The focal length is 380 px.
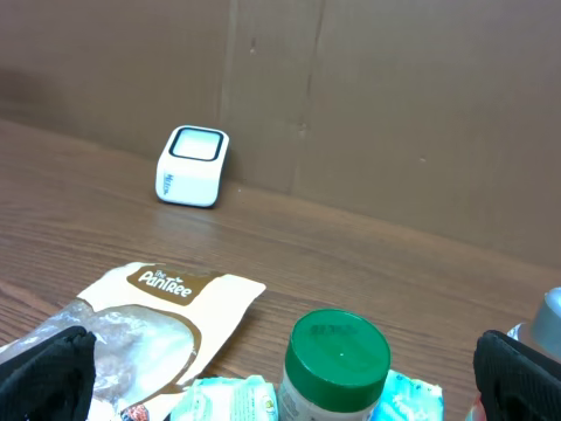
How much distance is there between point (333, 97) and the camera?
0.573 metres

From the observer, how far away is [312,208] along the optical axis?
61.7 cm

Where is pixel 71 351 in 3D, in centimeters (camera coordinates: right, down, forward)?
(-4.5, 3.0, 8.3)

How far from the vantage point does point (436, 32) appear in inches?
19.54

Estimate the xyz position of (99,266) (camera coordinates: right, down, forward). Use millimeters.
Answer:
(-191, 59, 408)

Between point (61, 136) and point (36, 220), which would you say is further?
point (61, 136)

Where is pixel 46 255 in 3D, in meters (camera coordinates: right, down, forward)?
(-0.248, 0.048, 0.410)

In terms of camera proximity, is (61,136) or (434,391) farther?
(61,136)

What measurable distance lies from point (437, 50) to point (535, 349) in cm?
43.8

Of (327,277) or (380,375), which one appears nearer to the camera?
(380,375)

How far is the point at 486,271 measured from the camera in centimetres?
51.2

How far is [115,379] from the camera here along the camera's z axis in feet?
0.848

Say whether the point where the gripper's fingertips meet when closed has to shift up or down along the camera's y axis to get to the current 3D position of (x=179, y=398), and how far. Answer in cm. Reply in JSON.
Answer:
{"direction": "down", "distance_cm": 9.1}

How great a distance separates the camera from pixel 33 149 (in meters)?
0.669

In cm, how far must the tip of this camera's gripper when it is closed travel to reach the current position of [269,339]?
26.5

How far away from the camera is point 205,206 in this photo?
1.829 feet

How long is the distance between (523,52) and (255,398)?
0.515 m

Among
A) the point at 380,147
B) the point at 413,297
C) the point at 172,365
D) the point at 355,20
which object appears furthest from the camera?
the point at 380,147

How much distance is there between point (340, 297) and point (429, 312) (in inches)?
3.92

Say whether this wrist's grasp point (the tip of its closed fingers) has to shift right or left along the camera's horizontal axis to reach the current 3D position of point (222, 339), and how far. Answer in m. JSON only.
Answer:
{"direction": "left", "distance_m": 0.048}

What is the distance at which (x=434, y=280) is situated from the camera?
477mm

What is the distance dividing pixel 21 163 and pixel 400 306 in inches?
23.85

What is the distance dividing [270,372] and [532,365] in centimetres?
26.7

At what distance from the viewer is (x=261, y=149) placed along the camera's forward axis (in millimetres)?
644

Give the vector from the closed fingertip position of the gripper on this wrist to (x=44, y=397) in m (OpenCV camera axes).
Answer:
(-0.049, 0.002, -0.019)

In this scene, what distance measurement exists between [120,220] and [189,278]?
0.201 m

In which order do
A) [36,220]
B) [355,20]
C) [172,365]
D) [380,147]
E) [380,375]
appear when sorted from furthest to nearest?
[380,147] → [355,20] → [36,220] → [172,365] → [380,375]
